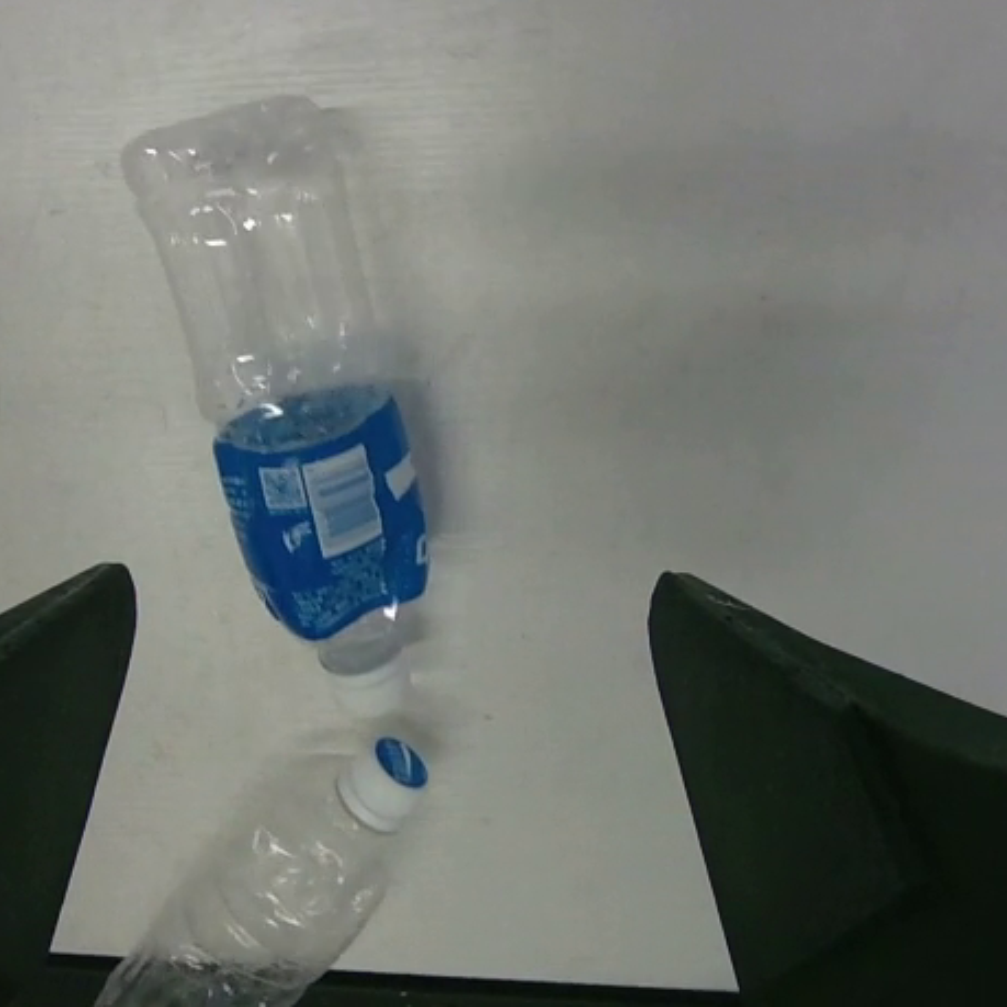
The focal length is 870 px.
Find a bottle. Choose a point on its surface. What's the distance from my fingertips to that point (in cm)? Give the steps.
Where the fingertips would meet: pixel (388, 586), depth ≈ 14.9 cm
Bottle: pixel (266, 913), depth ≈ 41.0 cm
Ahead = object depth − fingertip depth = 41.0 − 14.9 = 26.1 cm
Right of the fingertips ≈ -6.3 cm
Down from the fingertips ≈ 19.0 cm
Straight-line distance = √(ahead² + right² + down²) = √(26.1² + (-6.3)² + 19.0²) = 32.9 cm
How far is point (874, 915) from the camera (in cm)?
7.8
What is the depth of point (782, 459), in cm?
31.1
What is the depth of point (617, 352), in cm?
30.4
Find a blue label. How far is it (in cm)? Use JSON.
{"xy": [325, 507], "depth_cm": 26.9}
